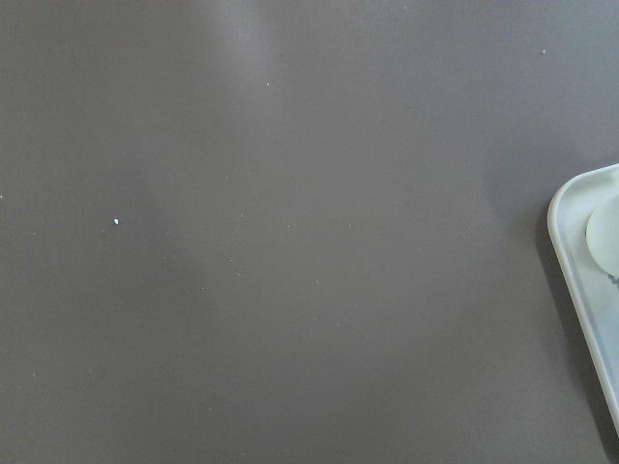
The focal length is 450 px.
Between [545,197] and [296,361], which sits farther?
[545,197]

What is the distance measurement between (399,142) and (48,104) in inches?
9.47

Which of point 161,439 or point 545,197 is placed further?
point 545,197

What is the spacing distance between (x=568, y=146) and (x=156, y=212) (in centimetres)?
29.1

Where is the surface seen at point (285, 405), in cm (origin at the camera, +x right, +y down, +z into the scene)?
(-1.5, 10.9, 28.8)

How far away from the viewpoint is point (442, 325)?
0.300 meters

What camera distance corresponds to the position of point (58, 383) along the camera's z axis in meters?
0.282

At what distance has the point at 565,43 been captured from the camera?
12.97 inches

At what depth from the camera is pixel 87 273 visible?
0.956 ft

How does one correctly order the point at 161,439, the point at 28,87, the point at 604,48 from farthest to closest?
the point at 604,48
the point at 28,87
the point at 161,439

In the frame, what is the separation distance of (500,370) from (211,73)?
281mm

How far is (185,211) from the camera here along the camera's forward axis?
11.80 inches

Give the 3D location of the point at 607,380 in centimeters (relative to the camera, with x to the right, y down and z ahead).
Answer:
(19.5, 9.6, 29.3)

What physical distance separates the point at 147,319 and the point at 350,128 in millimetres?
186

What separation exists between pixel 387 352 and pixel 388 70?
19.6 centimetres

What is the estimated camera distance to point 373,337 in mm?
296

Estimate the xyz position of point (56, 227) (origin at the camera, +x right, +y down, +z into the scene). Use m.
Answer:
(-0.166, -0.005, 0.294)

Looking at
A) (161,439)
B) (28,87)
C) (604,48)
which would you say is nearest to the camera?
(161,439)

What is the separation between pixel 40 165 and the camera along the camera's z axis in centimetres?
29.8

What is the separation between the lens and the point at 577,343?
30.3 centimetres

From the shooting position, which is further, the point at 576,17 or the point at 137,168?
the point at 576,17

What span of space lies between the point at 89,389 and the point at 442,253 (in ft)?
0.803

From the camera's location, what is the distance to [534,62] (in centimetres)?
32.6
